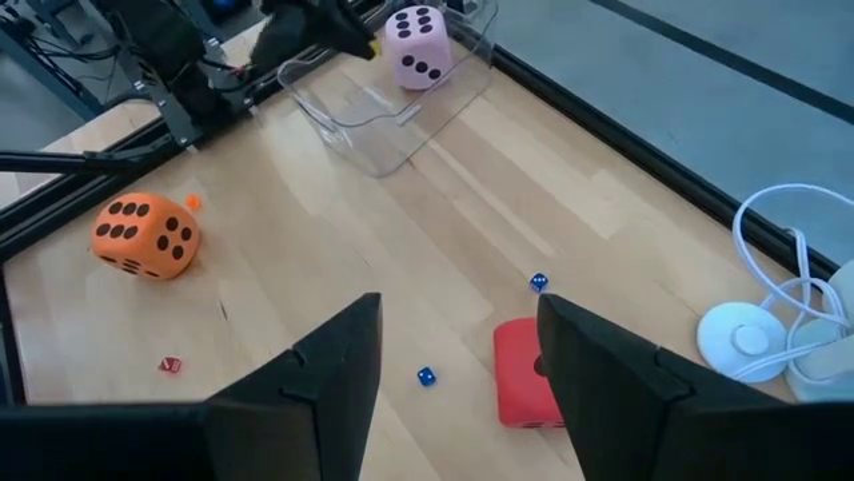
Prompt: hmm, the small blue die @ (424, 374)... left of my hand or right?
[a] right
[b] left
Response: [b] left

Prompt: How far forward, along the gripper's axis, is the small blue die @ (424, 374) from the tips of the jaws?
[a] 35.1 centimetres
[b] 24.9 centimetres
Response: [b] 24.9 centimetres

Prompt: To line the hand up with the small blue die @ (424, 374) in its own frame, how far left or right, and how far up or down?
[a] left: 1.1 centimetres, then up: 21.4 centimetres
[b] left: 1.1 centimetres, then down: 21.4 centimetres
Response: [b] left: 1.1 centimetres, then down: 21.4 centimetres

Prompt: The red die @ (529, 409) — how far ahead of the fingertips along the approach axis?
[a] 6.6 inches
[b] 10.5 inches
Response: [a] 6.6 inches

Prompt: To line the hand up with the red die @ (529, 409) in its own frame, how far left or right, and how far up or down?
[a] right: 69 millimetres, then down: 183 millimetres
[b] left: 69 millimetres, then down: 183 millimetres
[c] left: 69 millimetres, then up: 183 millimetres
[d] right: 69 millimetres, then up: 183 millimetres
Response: [a] right: 69 millimetres, then down: 183 millimetres

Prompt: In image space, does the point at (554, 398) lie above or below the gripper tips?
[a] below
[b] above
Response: [a] below

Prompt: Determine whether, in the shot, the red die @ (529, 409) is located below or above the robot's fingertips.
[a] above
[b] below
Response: [b] below

